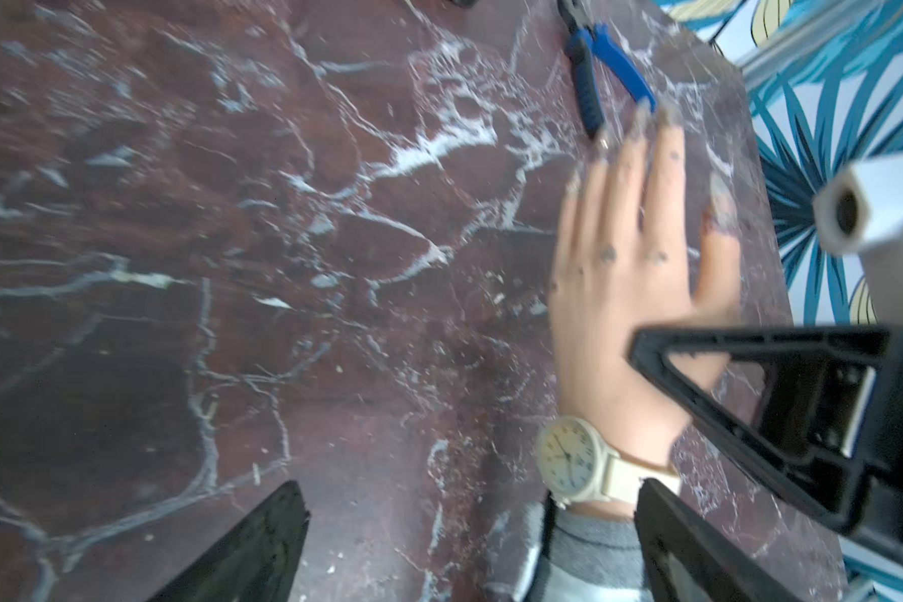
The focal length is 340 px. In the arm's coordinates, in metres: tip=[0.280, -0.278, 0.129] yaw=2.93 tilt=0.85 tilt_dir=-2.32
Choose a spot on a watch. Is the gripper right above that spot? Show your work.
Watch: at (568, 460)
Spot straight below the gripper: (366, 442)
Error right in the image ≈ 0.075 m
Error up in the image ≈ -0.004 m
Image right, in the arm's axes = (cos(yaw), sin(yaw)) = (cos(2.93), sin(2.93)) = (-0.978, 0.210)
Image up, in the arm's axes = (-sin(yaw), cos(yaw)) = (-0.210, -0.978)
Move = error right * image right + error up * image up = 0.075 * (-0.978, 0.210) + (-0.004) * (-0.210, -0.978) = (-0.073, 0.020) m
New position = tip + move = (0.280, -0.278) + (-0.073, 0.020) = (0.207, -0.258) m
Distance to move = sqrt((-0.073)^2 + 0.020^2) = 0.076 m
Lined up (within 0.02 m)? 0.076 >= 0.02, so no
